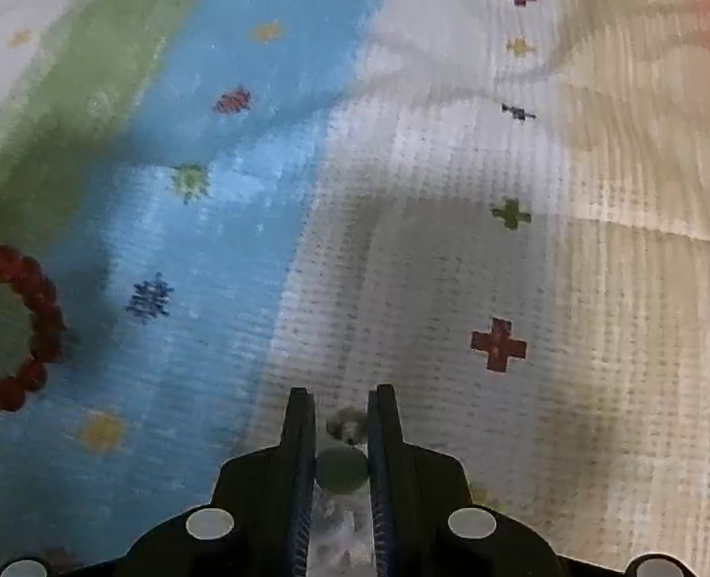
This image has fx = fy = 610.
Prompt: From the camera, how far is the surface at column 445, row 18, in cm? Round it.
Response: Approx. 31cm.

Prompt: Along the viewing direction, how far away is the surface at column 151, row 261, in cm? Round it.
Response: Approx. 25cm.

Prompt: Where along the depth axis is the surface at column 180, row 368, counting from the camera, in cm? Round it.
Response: Approx. 23cm.

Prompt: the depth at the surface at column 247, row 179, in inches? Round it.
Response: Approx. 10in.

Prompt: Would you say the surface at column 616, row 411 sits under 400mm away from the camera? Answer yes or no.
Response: Yes.

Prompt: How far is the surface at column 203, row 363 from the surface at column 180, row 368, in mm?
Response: Approx. 10mm.

